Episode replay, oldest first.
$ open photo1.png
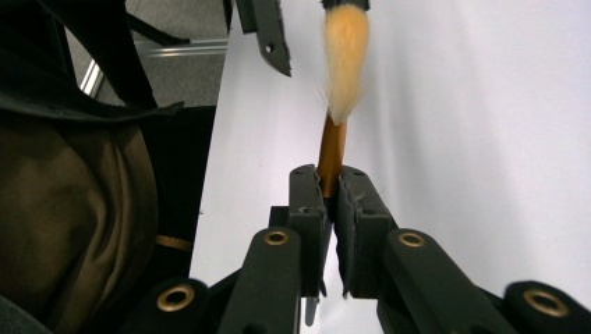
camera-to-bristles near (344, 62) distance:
85 millimeters
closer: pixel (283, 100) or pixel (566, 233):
pixel (566, 233)
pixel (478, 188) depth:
216 millimeters
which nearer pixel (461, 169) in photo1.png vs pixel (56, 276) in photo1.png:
pixel (461, 169) in photo1.png
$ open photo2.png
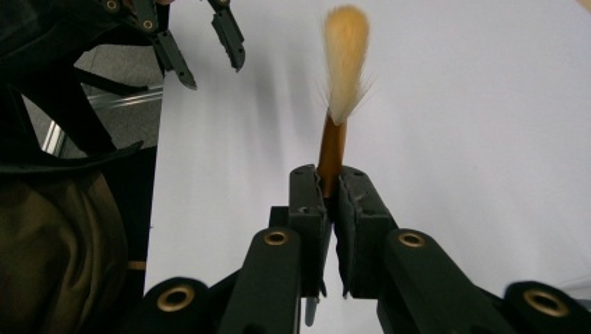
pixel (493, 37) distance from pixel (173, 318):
421 millimeters
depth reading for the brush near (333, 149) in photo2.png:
95 millimeters
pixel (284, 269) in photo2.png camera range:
61 millimeters
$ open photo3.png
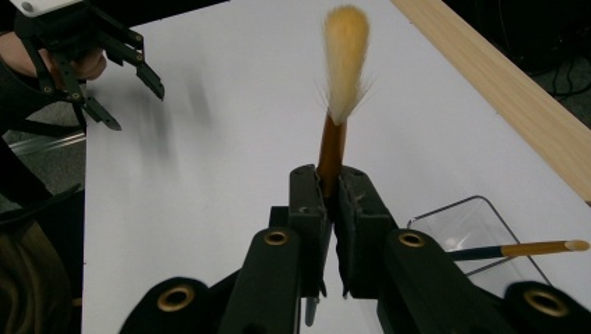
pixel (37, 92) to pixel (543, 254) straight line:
561 millimeters
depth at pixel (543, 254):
281 millimeters
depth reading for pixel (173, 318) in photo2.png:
52 millimeters
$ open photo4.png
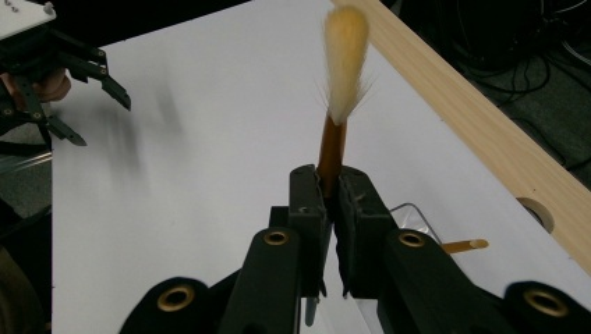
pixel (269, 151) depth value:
396 millimeters
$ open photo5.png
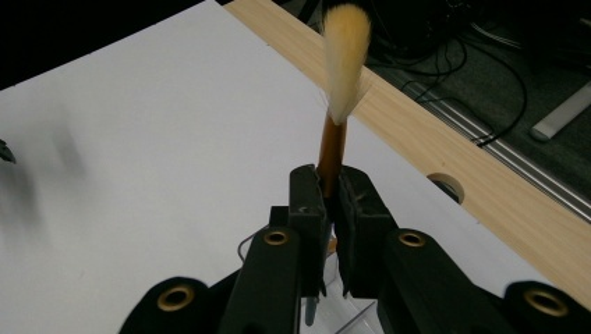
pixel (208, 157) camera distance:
391 millimeters
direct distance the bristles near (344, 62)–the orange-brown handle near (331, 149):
26 millimeters
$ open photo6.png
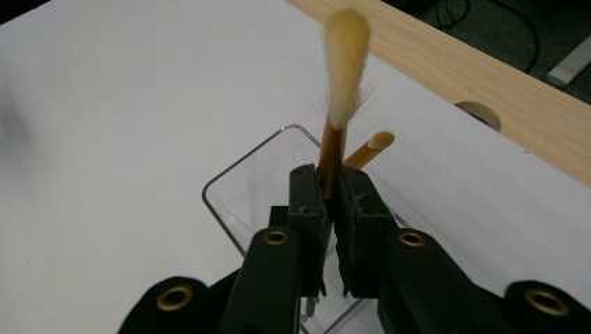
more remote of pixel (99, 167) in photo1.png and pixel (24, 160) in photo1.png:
pixel (99, 167) in photo1.png
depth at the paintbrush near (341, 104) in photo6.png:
86 millimeters
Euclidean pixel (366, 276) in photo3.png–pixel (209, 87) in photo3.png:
413 millimeters
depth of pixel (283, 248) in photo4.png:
67 millimeters
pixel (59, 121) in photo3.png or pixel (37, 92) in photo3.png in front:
pixel (37, 92) in photo3.png
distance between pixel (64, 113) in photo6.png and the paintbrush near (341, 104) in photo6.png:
387 millimeters
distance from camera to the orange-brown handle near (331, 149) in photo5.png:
95 millimeters
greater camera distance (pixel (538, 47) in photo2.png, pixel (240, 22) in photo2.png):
pixel (240, 22) in photo2.png
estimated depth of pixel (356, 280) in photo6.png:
77 millimeters
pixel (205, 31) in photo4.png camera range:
543 millimeters
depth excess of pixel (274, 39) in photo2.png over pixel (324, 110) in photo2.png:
70 millimeters
